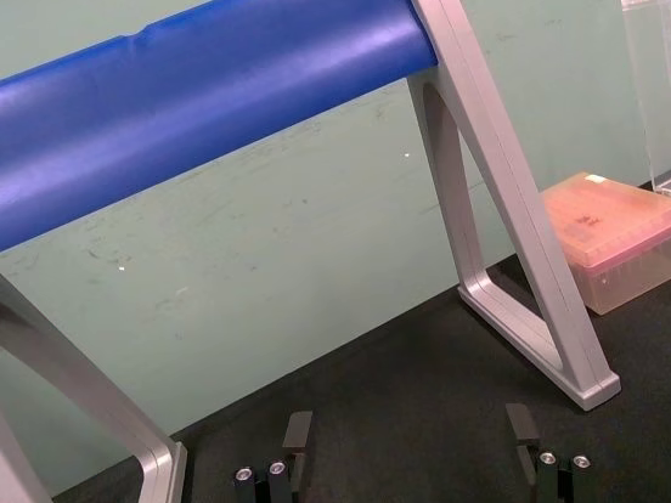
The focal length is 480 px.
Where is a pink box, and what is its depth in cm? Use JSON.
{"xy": [619, 236], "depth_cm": 29.6}
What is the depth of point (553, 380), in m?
0.292
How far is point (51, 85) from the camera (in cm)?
20.4
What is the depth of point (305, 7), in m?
0.218
